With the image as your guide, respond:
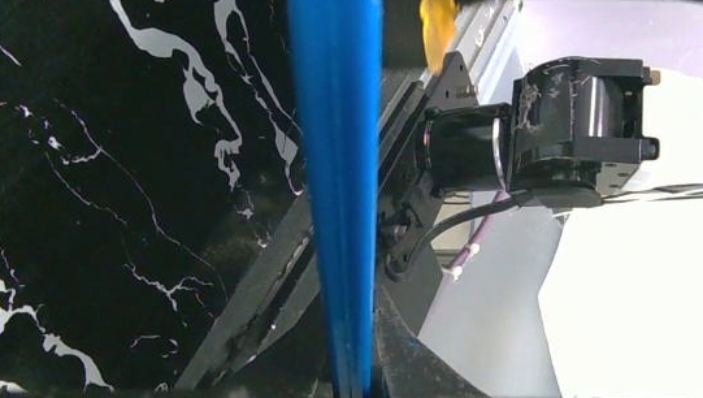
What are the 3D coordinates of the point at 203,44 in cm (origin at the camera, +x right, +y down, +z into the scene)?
(-6.7, -6.9, 25.8)

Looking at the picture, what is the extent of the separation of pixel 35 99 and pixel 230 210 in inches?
3.81

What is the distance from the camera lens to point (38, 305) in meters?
0.191

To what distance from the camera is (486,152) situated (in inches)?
15.11

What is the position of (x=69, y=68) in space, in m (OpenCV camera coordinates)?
(-0.101, -0.047, 0.205)

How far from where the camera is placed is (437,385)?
79 millimetres

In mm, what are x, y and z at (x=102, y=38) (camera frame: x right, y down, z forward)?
(-94, -61, 217)

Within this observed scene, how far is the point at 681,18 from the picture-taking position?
573 mm

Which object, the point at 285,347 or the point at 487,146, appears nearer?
the point at 285,347

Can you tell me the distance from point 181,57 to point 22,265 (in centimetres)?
10.9

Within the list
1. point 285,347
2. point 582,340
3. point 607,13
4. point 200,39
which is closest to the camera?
point 285,347

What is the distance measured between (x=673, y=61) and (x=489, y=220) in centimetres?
28.7

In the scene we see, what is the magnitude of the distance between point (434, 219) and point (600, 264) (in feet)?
1.682

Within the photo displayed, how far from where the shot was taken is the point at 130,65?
0.227 metres

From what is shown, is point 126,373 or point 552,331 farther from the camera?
point 552,331

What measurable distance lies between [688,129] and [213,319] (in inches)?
11.15

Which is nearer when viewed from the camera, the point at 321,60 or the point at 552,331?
the point at 321,60

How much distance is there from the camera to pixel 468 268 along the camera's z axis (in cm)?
49.6

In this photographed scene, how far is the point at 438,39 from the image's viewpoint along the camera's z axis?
0.135 metres

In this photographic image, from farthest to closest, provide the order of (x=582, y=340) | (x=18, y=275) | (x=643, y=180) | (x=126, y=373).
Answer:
(x=582, y=340) > (x=643, y=180) > (x=126, y=373) > (x=18, y=275)

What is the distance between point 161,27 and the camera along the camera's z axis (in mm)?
239

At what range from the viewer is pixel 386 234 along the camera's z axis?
376mm

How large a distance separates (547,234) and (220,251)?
0.536 m
